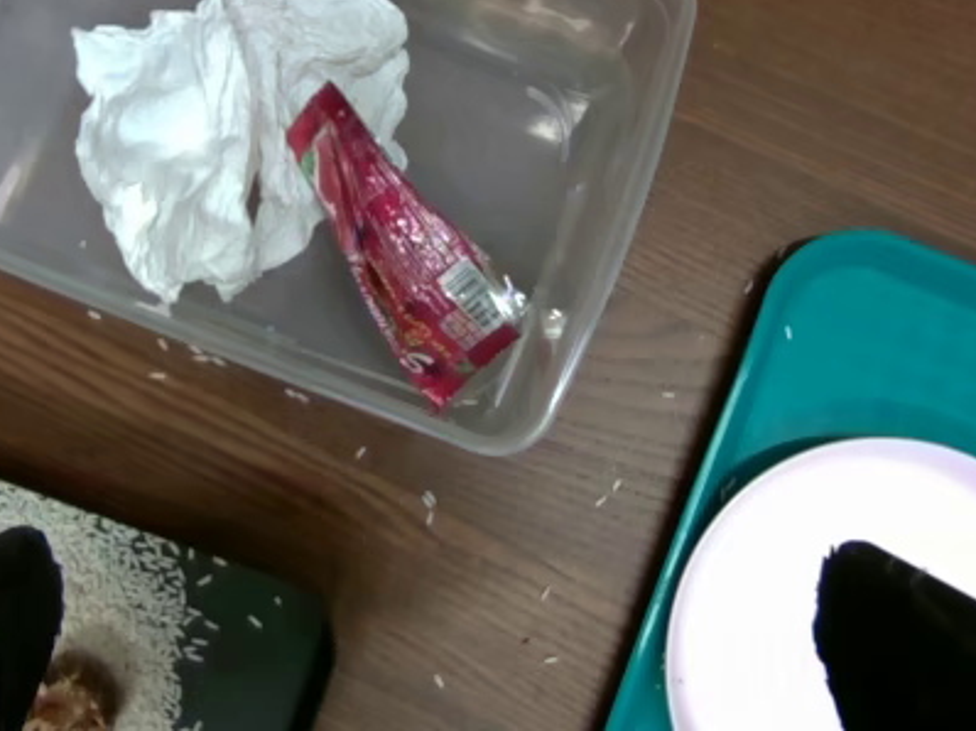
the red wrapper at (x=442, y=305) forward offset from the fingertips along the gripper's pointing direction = 9.3 in
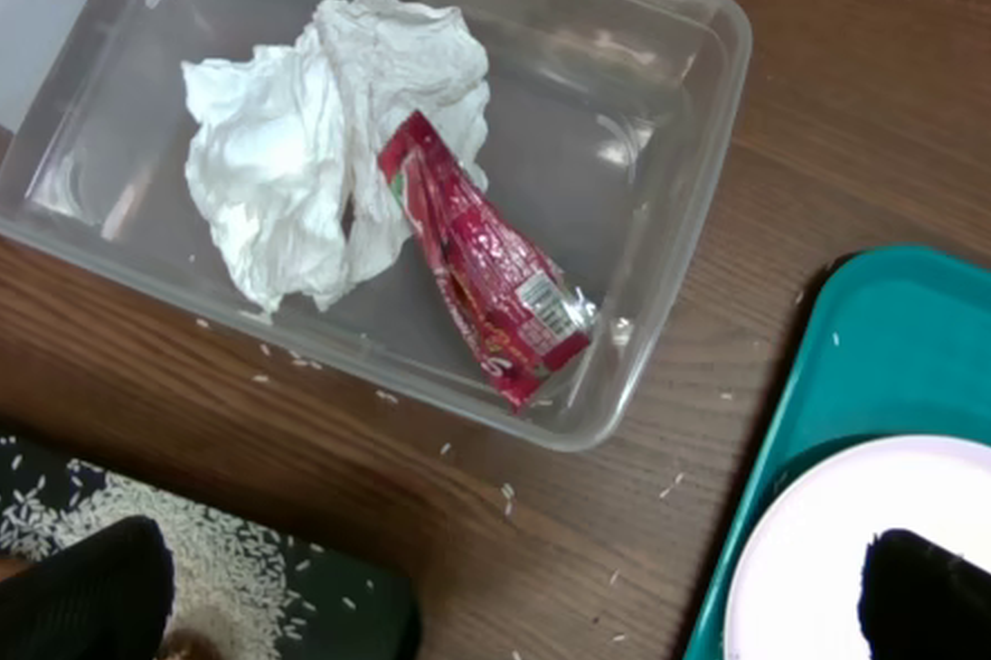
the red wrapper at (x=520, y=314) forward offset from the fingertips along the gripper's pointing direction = 9.3 in
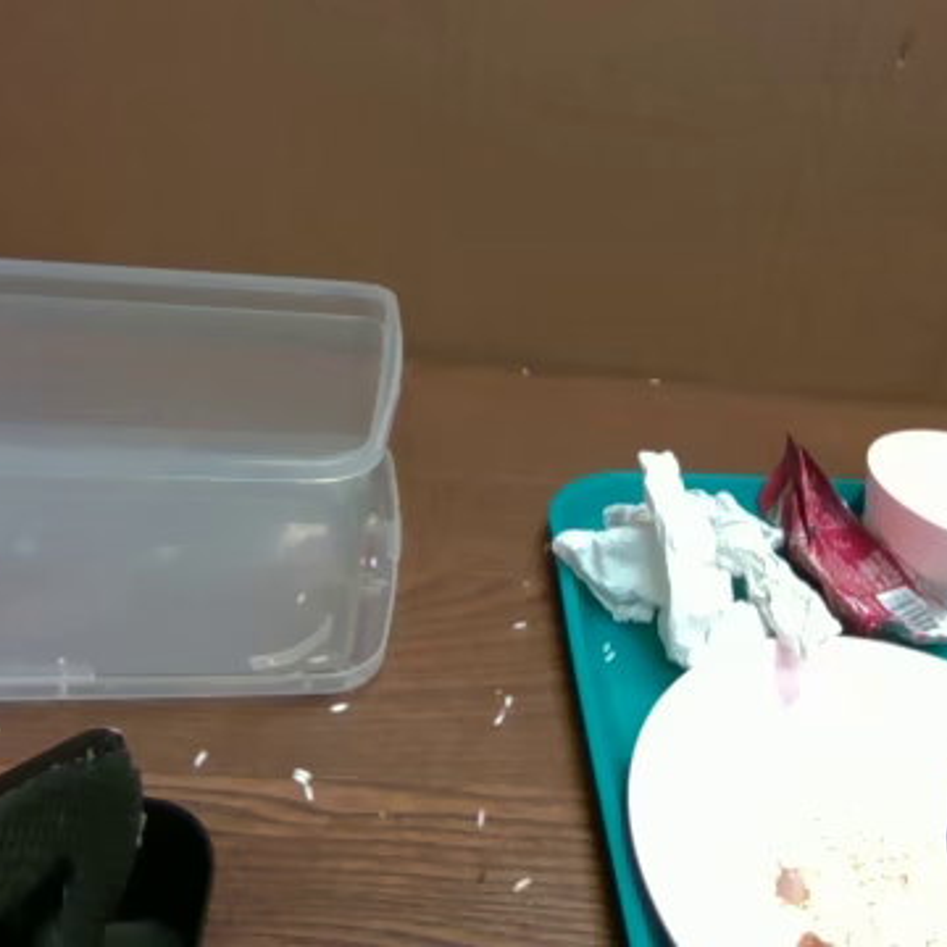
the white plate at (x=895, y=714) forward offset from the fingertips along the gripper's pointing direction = 7.1 in
